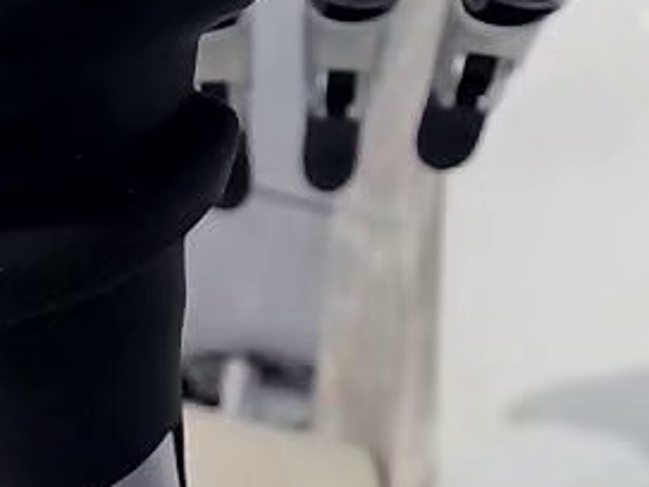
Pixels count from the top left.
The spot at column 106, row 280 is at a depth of 6 cm.
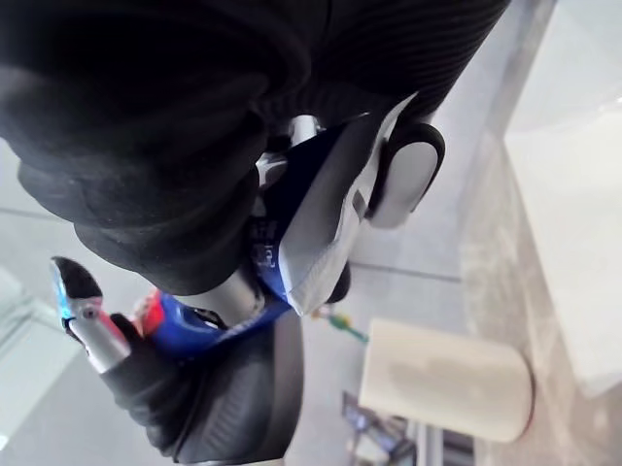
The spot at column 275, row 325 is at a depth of 14 cm.
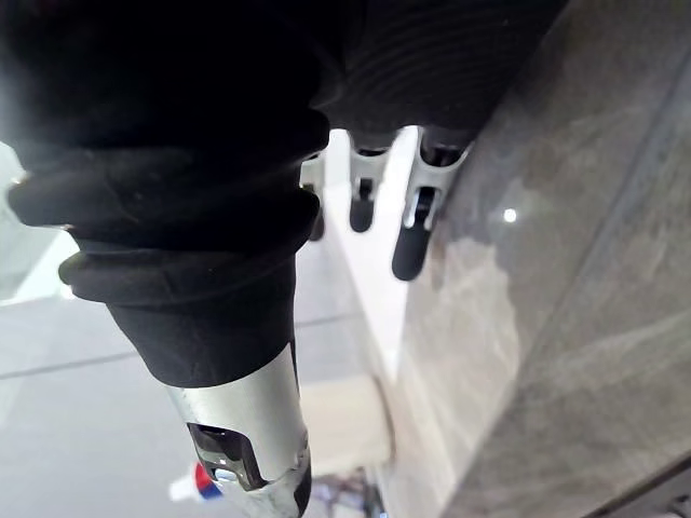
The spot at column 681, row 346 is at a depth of 10 cm.
